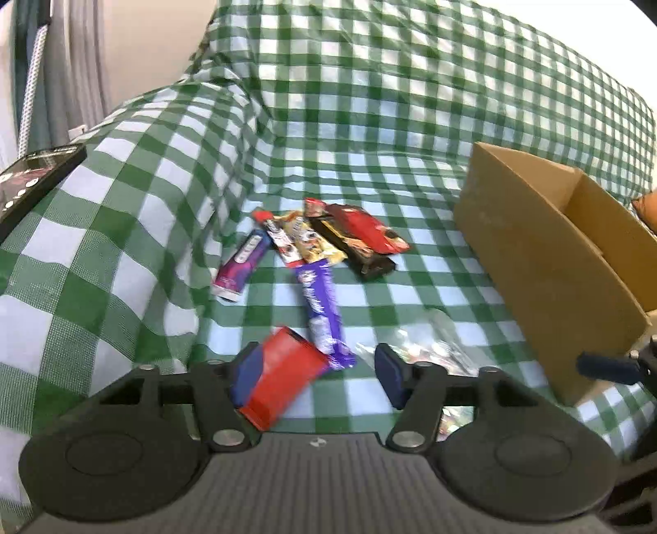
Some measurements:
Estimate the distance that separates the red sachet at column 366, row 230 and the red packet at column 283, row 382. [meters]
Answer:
0.225 m
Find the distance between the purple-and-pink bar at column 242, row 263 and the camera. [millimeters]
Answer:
330 mm
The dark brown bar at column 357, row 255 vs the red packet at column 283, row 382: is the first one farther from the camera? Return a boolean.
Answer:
True
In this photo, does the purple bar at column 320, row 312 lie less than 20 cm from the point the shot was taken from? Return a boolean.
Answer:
False
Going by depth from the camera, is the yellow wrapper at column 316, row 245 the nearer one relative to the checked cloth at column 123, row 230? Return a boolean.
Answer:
False
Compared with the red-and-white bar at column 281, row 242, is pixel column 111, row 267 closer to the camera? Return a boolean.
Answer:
True
